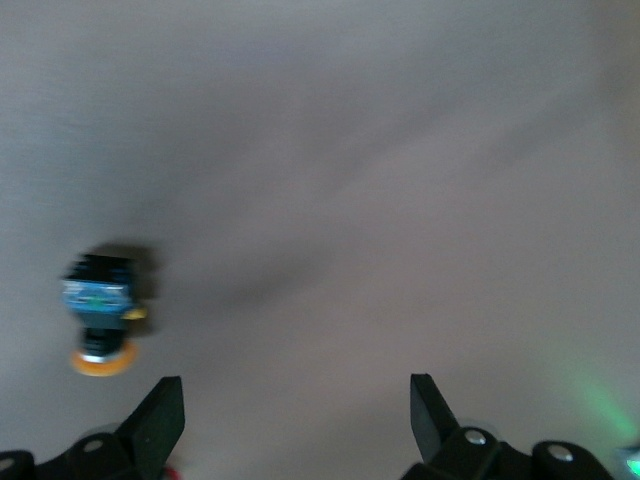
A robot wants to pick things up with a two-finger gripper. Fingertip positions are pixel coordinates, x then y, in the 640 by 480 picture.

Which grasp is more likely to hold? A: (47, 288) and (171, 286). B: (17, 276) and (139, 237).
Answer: A

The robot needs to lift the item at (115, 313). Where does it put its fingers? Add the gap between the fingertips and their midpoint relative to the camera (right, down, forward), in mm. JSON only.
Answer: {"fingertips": [[58, 316], [167, 273]], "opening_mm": 85, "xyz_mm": [-143, 36, 262]}

